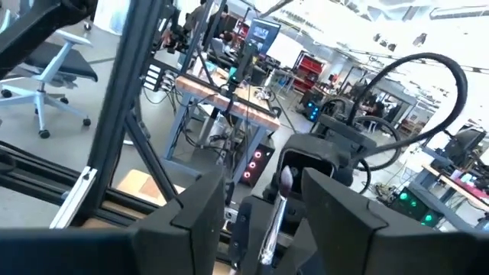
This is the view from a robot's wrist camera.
Distance from the claw tips to the thin brush at column 265, row 257 is estimated at 70 mm.
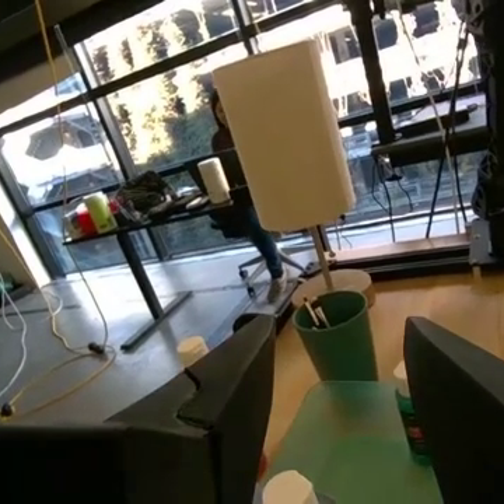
Distance from the claw tips to the green cup is estimated at 373 mm.
